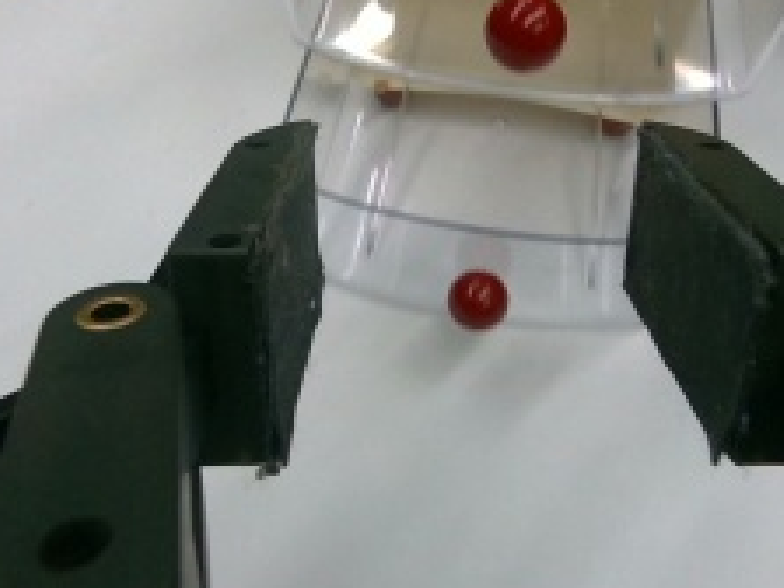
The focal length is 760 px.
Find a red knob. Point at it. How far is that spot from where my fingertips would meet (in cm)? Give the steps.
Where the fingertips would meet: pixel (488, 257), depth ~ 11.4 cm
Red knob: pixel (526, 33), depth ~ 15.9 cm
Forward = object depth - fingertip depth = 15.9 - 11.4 = 4.5 cm
Right of the fingertips ~ 1.2 cm
Down from the fingertips ~ -4.4 cm
Straight-line distance = sqrt(forward**2 + right**2 + down**2) = sqrt(4.5**2 + 1.2**2 + (-4.4)**2) = 6.4 cm
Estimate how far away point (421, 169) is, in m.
0.294
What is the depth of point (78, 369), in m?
0.066
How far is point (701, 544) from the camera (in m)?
0.198
